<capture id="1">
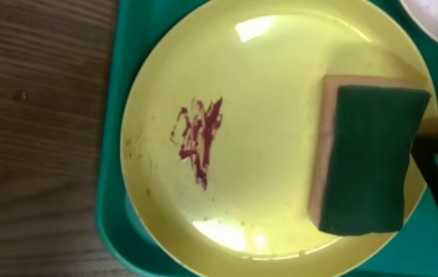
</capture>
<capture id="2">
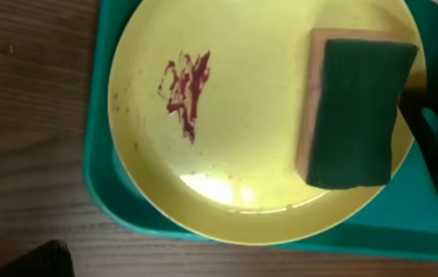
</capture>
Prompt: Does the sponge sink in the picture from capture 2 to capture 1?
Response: Yes

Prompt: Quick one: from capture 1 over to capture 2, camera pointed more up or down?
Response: Down

